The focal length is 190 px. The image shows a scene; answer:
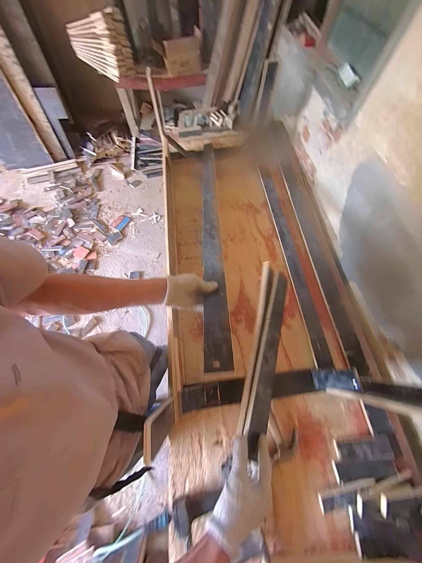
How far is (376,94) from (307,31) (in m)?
0.799

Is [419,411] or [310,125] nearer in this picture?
[419,411]

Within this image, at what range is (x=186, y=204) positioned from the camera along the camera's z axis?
3.571 feet

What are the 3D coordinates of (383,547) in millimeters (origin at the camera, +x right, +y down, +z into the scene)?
(470, 726, 527)

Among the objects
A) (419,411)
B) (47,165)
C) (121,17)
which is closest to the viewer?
(419,411)

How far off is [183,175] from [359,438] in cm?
143.6

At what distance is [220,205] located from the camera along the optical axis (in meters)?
1.110

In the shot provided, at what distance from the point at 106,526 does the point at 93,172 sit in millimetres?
2833

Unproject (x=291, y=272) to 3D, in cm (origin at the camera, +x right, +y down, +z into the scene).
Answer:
(37.8, -4.1, 90.6)

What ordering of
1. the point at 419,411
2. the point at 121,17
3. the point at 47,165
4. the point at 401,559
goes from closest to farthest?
the point at 419,411, the point at 401,559, the point at 121,17, the point at 47,165

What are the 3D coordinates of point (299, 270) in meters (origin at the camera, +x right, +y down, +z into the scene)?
(0.411, -0.052, 0.895)

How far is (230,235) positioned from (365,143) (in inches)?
24.00

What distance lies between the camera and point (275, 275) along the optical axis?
2.241 ft

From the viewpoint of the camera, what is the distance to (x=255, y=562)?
0.544m

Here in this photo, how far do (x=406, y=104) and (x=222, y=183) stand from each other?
779 mm

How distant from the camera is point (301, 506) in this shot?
0.579 metres

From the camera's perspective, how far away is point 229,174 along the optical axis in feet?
3.855

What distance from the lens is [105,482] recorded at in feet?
1.184

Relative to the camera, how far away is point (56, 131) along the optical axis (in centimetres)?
192.8

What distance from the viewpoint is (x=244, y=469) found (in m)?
0.350

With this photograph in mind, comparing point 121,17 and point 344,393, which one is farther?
point 121,17

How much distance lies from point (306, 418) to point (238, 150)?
4.776 feet

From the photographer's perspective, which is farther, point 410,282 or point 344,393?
point 410,282
